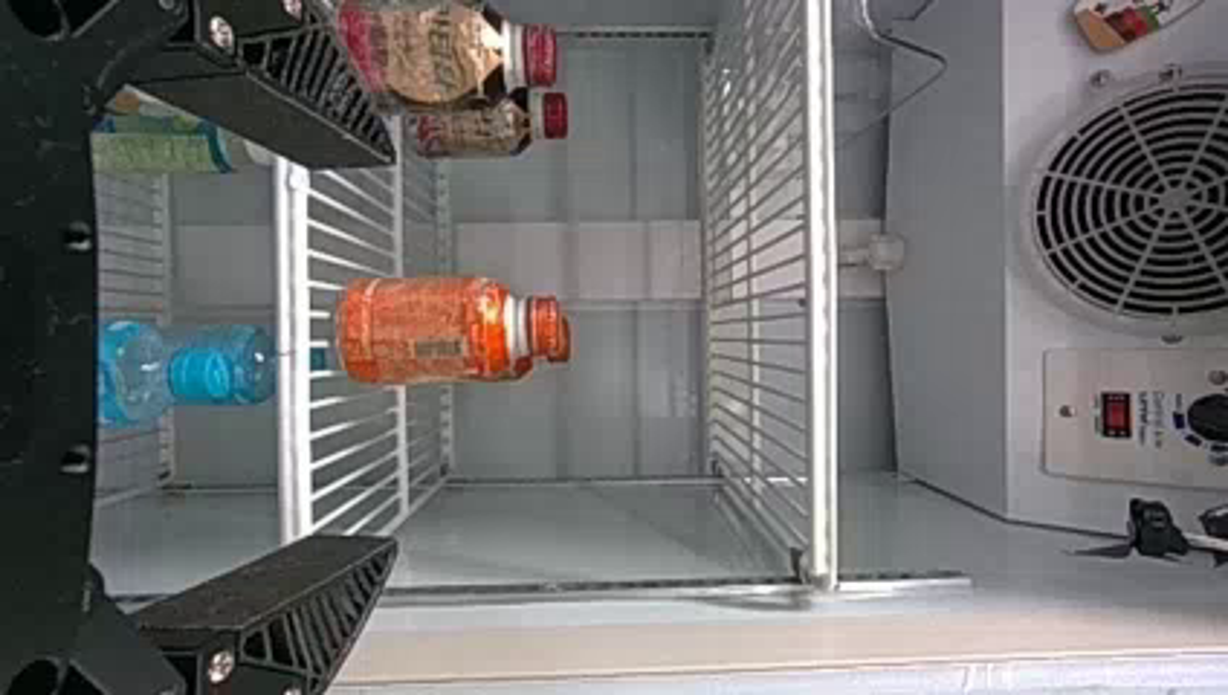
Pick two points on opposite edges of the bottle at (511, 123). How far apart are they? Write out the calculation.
Physical size ≈ 12.7 cm
Endpoints: (417, 150), (566, 109)
Apparent size = √((566 - 417)² + (150 - 109)²) = 155 px
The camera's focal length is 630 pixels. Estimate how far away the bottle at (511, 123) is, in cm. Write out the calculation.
Distance = focal length · physical size / apparent size = 630 · 12.7 / 155 = 51.6 cm
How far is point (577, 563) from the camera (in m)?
0.422
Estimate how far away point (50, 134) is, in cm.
7.9
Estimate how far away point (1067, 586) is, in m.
0.371
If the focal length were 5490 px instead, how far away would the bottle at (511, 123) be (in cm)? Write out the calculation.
Distance = focal length · physical size / apparent size = 5490 · 12.7 / 155 = 449.8 cm
